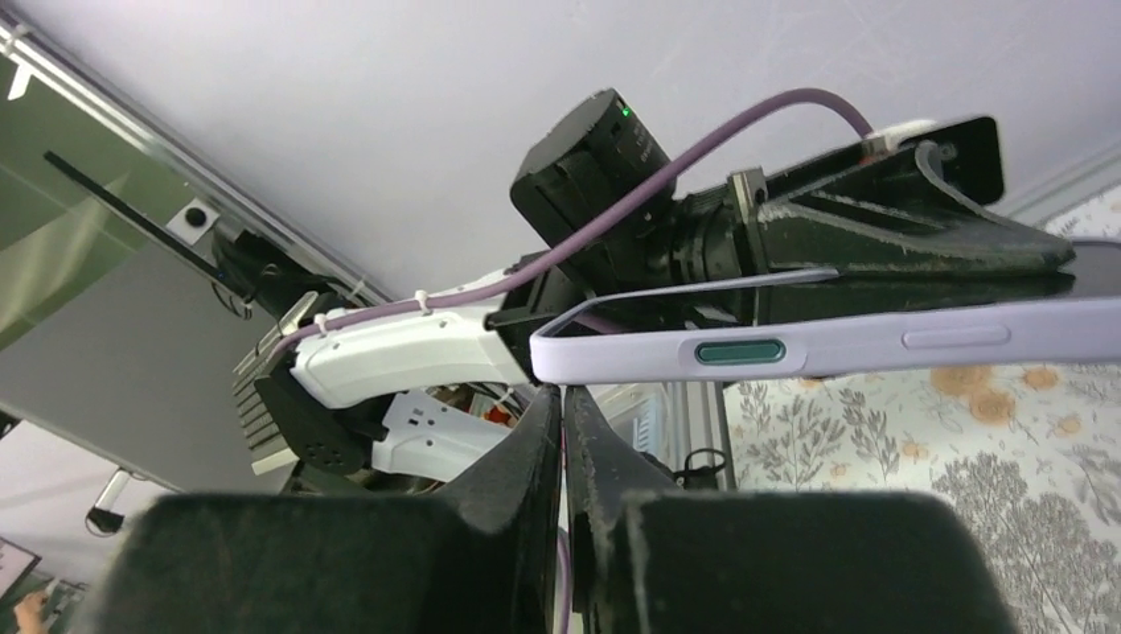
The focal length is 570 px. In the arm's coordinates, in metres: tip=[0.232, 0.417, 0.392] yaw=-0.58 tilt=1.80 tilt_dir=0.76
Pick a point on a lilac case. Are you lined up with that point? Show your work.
Lilac case: pixel (1060, 330)
Where the gripper would land if it went straight down: below the picture
Offset right in the picture ≈ 0.093 m
Offset up in the picture ≈ -0.027 m (as if seen from straight overhead; perspective puts the point's pixel above the landing spot)
Picture right, in the arm's axes = (cos(yaw), sin(yaw)) = (cos(-0.58), sin(-0.58)) = (0.836, -0.548)
Picture up, in the arm's axes = (-sin(yaw), cos(yaw)) = (0.548, 0.836)
Move = offset right × picture right + offset up × picture up = 0.093 × (0.836, -0.548) + (-0.027) × (0.548, 0.836) = (0.063, -0.074) m
Goal = tip + move = (0.232, 0.417) + (0.063, -0.074) = (0.295, 0.343) m
Length of the move = √(0.063² + (-0.074)²) = 0.097 m
Lined up (within 0.02 m)? 0.097 ≥ 0.02, so no
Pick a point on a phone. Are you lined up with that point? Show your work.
Phone: pixel (885, 326)
Where the gripper would land if it went straight down: below the picture
Offset right in the picture ≈ 0.070 m
Offset up in the picture ≈ -0.017 m (as if seen from straight overhead; perspective puts the point's pixel above the landing spot)
Picture right, in the arm's axes = (cos(yaw), sin(yaw)) = (cos(-0.58), sin(-0.58)) = (0.836, -0.548)
Picture up, in the arm's axes = (-sin(yaw), cos(yaw)) = (0.548, 0.836)
Move = offset right × picture right + offset up × picture up = 0.070 × (0.836, -0.548) + (-0.017) × (0.548, 0.836) = (0.049, -0.053) m
Goal = tip + move = (0.232, 0.417) + (0.049, -0.053) = (0.281, 0.364) m
Length of the move = √(0.049² + (-0.053)²) = 0.072 m
Lined up (within 0.02 m)? 0.072 ≥ 0.02, so no
